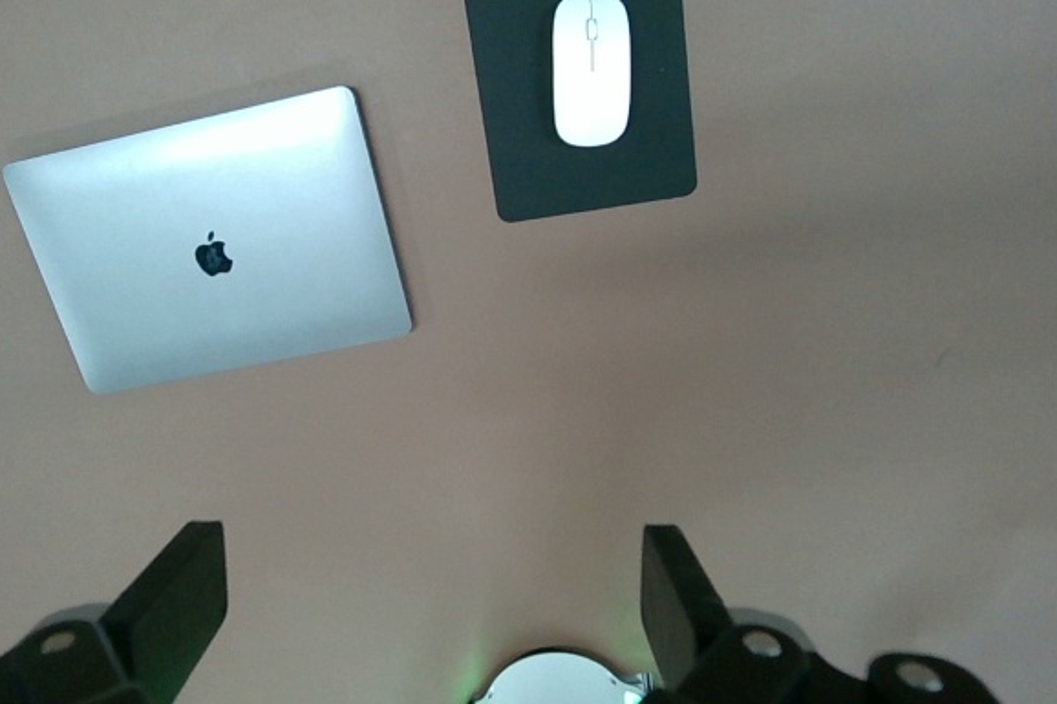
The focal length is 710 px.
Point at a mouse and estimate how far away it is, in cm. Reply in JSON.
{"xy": [591, 24], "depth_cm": 52.6}
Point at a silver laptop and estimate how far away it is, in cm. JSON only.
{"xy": [209, 244], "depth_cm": 59.6}
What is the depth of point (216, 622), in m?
0.145
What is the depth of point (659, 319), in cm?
61.4
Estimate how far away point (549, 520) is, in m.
0.674
